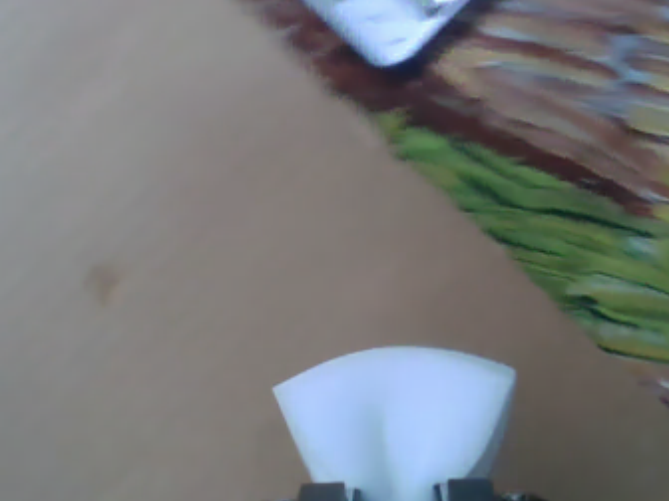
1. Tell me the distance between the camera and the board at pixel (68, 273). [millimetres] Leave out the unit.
329
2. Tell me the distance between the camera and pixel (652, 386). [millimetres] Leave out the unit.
329
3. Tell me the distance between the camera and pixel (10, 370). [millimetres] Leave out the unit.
327
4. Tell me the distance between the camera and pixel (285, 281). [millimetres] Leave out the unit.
328
